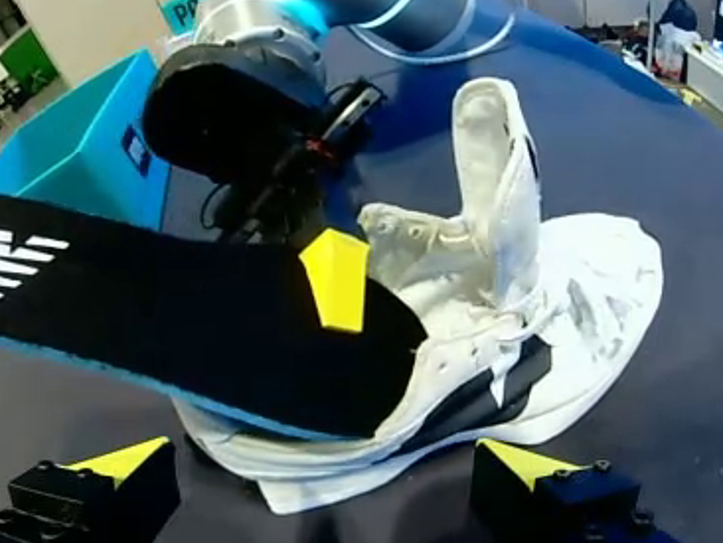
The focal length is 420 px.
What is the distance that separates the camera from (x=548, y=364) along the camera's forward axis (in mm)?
183

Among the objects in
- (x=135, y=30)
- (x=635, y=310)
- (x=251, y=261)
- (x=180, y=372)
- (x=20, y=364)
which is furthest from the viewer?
(x=135, y=30)

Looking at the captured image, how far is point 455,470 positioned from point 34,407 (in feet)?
1.28

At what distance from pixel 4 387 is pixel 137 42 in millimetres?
2350

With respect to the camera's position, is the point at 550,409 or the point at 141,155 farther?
the point at 141,155

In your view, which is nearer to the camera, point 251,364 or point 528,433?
point 251,364

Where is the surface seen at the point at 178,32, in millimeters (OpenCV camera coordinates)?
(-724, -996, 1394)

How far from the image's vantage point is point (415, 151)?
15.77 inches

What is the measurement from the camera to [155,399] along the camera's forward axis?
0.28 meters

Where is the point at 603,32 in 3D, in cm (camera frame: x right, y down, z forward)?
(155.9, -151.1, 199.8)

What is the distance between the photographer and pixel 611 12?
1.91 meters

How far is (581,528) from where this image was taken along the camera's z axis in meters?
0.06

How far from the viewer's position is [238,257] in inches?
5.95

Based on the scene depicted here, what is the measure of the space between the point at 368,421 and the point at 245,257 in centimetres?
7.9

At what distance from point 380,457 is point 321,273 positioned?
0.300 feet

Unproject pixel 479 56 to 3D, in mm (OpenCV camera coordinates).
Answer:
(169, -300, 514)

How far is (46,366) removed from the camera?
0.34 m

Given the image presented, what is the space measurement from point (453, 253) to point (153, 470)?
15.1 cm

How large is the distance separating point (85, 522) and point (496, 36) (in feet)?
2.15

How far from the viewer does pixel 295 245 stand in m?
0.18

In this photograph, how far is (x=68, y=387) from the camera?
31.2cm

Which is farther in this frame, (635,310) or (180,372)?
(635,310)

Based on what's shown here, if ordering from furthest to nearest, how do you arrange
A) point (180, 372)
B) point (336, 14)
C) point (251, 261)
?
point (336, 14)
point (251, 261)
point (180, 372)
